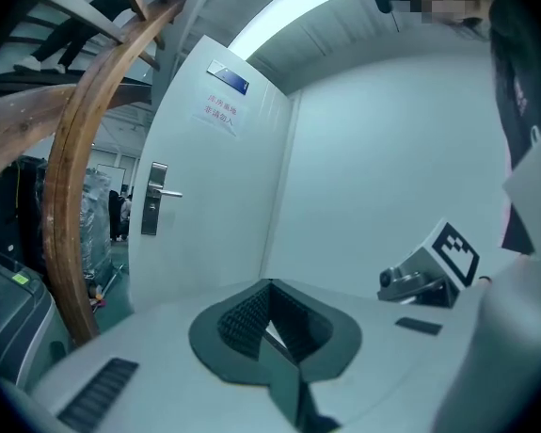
I'm checking: the lock plate seen at (156, 199) further than 40in from the camera?

No.

Of point (260, 286) and point (373, 168), which has the smaller depth?

Point (260, 286).

Which has the lower depth value, point (260, 219) or point (193, 156)?

Point (193, 156).

Could you estimate how far point (282, 256) is from the camera? Use inches.

Approximately 39.8in.

How far away from the viewer does point (245, 94) sit? Use inches.

Approximately 28.7in.

How far into the scene is point (308, 176), counting from the camera? Use inches.

Approximately 36.2in.

How far are the lock plate seen at (156, 199) and point (193, 156) from each other? Use inches.

Approximately 10.8in.

